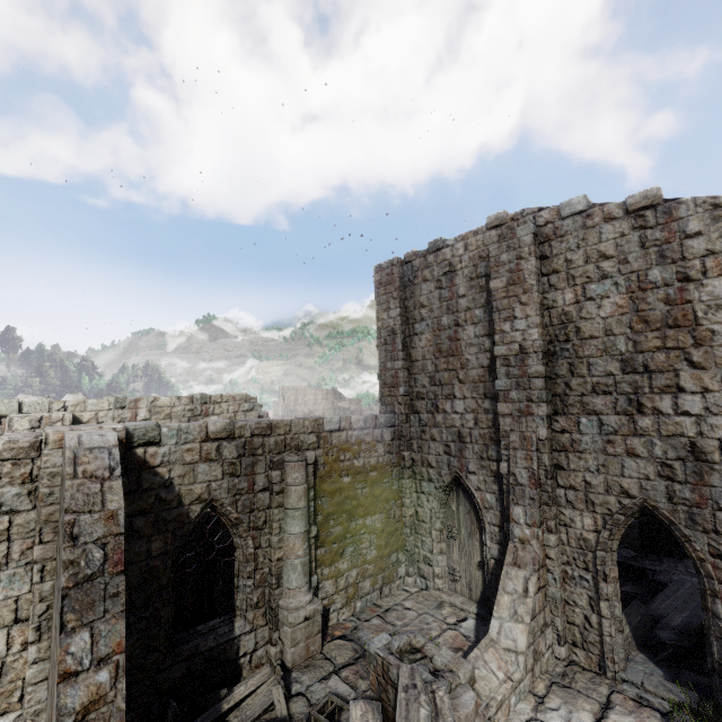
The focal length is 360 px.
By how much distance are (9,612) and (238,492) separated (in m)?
4.28

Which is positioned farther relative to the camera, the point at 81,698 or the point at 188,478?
the point at 188,478

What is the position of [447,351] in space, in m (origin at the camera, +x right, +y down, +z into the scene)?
(2.94, -0.33, 12.30)

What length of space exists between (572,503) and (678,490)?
87.3 inches

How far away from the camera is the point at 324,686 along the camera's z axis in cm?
826

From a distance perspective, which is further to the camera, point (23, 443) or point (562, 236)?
point (562, 236)

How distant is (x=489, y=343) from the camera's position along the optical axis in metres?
11.2

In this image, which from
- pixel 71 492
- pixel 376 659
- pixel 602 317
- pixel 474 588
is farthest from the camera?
pixel 474 588

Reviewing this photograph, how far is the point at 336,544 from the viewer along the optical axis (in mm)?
10953

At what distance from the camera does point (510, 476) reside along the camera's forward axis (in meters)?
9.90

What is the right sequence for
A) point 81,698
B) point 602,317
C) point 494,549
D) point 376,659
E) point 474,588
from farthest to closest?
point 474,588
point 494,549
point 602,317
point 376,659
point 81,698

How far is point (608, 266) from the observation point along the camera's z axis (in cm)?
891

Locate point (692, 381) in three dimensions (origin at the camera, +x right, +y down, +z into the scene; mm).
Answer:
(7029, 443, 7664)

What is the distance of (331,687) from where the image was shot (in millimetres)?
8219

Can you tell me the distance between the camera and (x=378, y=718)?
17.1ft

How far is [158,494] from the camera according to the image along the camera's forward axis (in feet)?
26.1

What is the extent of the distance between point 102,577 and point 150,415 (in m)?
7.32

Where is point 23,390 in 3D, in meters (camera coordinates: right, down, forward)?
(-62.59, 5.54, 66.88)

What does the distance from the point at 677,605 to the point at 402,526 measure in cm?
803

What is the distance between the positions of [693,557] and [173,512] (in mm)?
11199

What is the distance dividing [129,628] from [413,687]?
19.6 ft

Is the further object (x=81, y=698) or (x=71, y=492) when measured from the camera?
(x=71, y=492)

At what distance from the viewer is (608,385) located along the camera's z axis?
8773 millimetres
